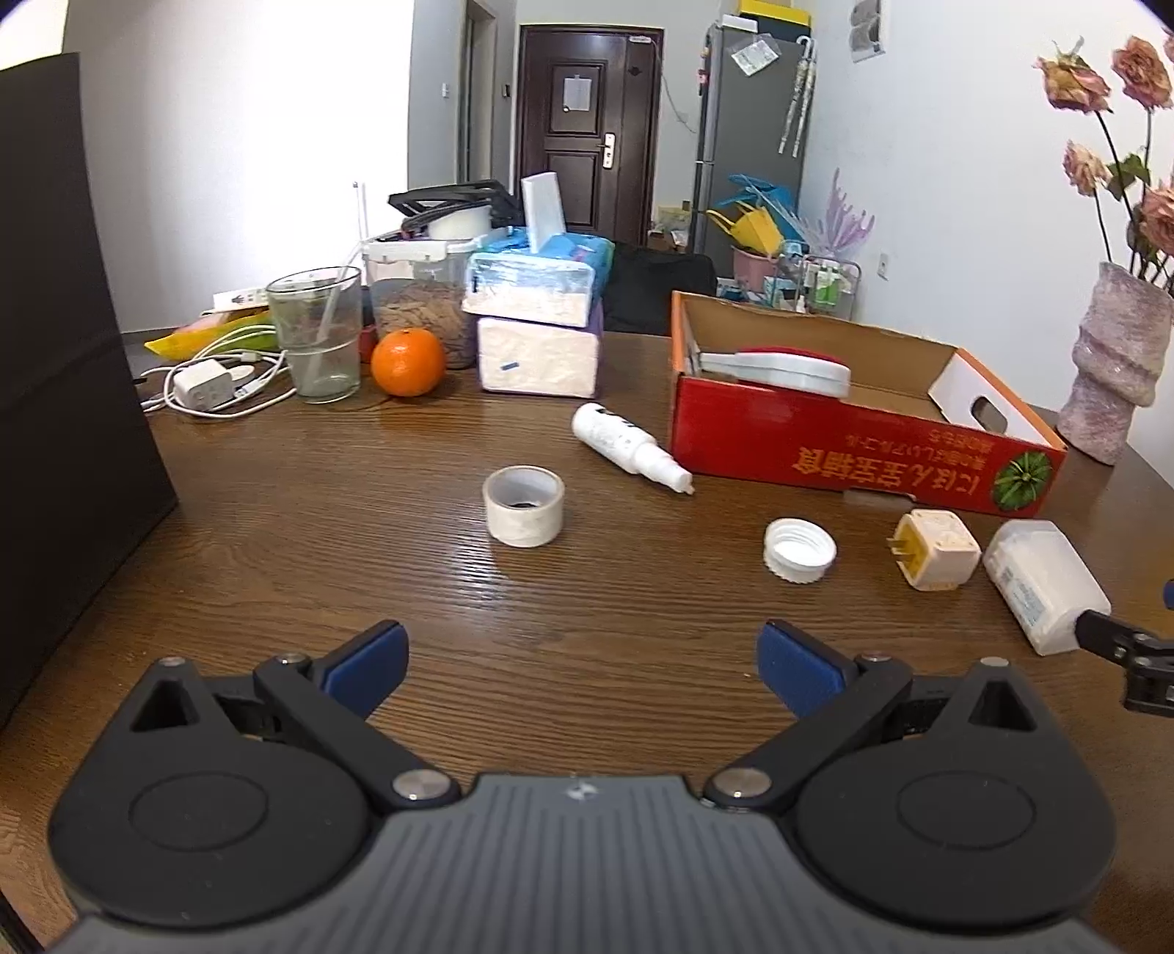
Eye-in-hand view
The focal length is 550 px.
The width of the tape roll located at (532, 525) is 4 cm.
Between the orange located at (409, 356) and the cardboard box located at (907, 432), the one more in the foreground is the cardboard box.
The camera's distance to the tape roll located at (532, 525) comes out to 30 cm.
